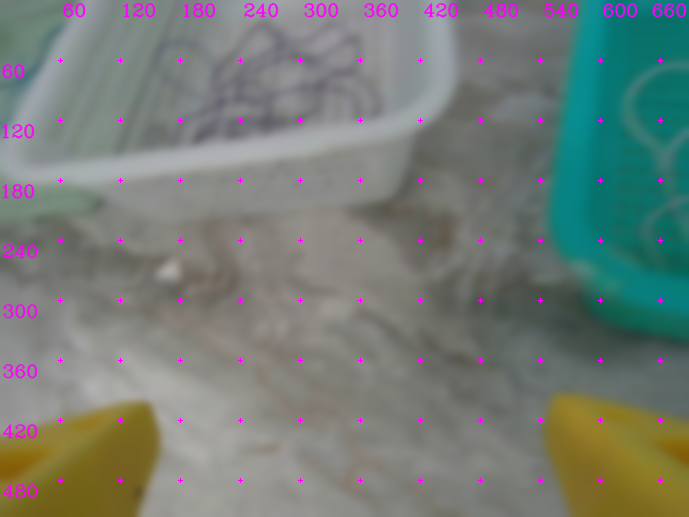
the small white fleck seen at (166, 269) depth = 31.1cm
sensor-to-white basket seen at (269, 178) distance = 25.0cm
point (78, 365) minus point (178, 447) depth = 4.2cm
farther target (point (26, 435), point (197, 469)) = point (197, 469)
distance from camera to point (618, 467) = 7.1cm
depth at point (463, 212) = 28.1cm
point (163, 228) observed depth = 33.2cm
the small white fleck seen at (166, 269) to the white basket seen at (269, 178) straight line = 12.1cm
